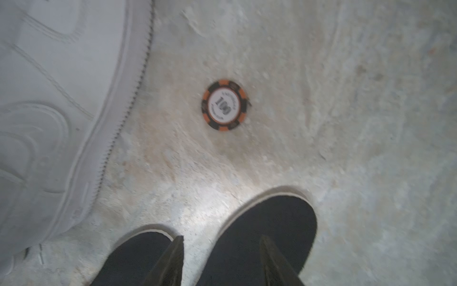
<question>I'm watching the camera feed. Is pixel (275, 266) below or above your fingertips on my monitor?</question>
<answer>Below.</answer>
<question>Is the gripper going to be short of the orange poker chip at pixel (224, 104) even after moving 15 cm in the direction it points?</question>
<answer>No.</answer>
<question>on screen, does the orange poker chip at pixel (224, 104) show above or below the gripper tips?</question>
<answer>Above.</answer>
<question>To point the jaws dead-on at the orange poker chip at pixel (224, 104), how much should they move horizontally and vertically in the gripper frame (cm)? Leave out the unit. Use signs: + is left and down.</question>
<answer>(-0.1, -5.9)</answer>
